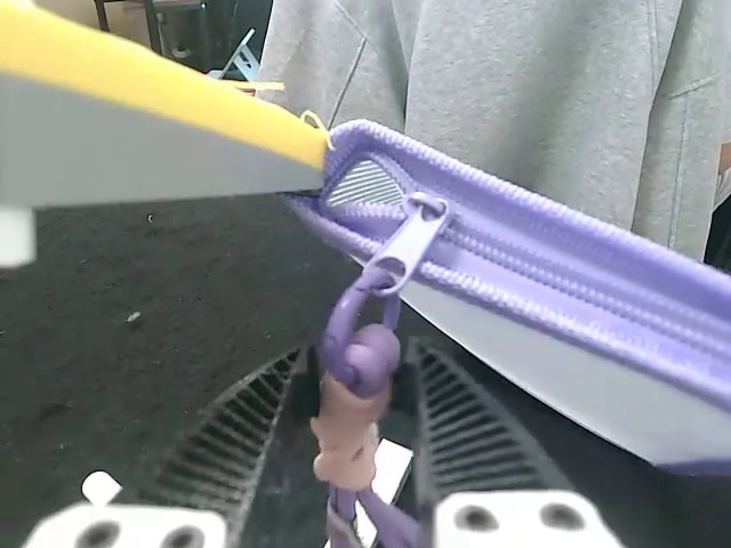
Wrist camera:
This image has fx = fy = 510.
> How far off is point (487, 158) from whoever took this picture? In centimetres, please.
71.0 centimetres.
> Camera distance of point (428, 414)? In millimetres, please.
101 millimetres.
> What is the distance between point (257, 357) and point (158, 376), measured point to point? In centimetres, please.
5.6 centimetres.
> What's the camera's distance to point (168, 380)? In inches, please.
11.6 inches.
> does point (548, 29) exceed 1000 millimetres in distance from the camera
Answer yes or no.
No.
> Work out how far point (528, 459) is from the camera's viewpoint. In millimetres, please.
88 millimetres.
